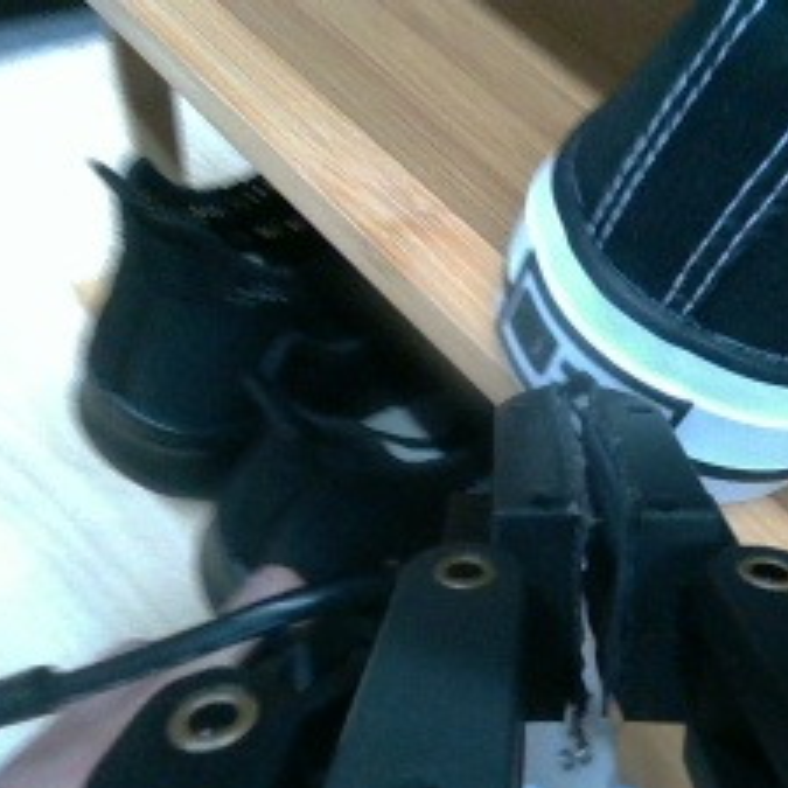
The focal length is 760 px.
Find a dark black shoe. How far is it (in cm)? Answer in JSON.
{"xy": [232, 274], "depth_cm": 23.3}
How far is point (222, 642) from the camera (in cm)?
15.0
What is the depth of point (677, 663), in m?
0.079
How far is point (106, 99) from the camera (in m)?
0.429
